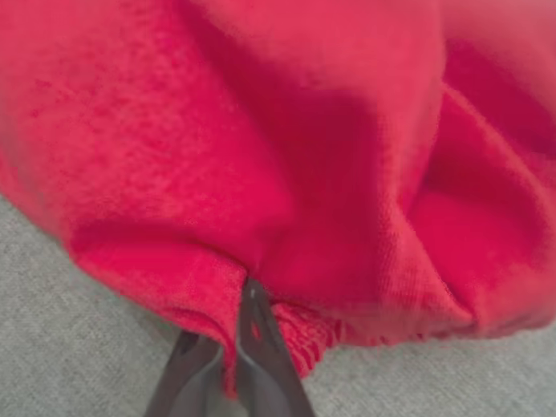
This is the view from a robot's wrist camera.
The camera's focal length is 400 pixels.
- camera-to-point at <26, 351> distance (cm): 9.6
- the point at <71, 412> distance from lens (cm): 9.1
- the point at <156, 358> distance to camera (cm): 10.0
